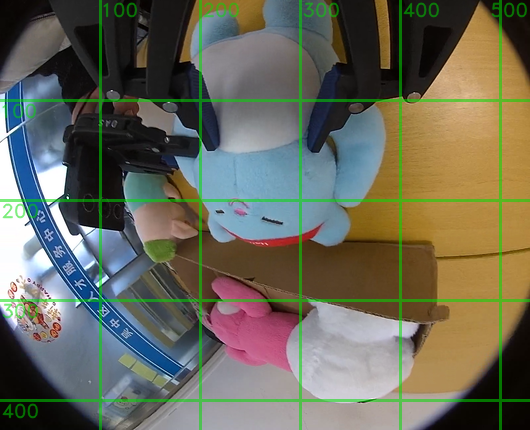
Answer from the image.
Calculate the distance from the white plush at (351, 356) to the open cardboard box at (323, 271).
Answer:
approx 3.5 inches
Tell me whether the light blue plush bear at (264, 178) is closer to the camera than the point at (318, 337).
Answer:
Yes
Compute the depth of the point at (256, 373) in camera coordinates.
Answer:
The point at (256, 373) sits about 27.7 inches away.
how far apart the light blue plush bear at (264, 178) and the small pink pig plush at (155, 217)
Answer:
It's about 10.1 inches.
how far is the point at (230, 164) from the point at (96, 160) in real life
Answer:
About 6.0 inches.
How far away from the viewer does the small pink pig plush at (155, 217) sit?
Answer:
Looks like 11.7 inches.
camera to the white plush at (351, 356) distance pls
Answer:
Roughly 5.0 inches from the viewpoint.
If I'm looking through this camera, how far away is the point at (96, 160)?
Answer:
The depth is 5.9 inches.
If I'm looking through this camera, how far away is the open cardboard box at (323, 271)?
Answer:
That's 6.7 inches.
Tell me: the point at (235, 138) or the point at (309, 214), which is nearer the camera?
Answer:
The point at (235, 138) is in front.
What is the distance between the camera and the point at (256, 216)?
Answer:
About 5.2 inches from the camera.
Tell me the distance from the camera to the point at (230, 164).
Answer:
Maybe 4.8 inches.
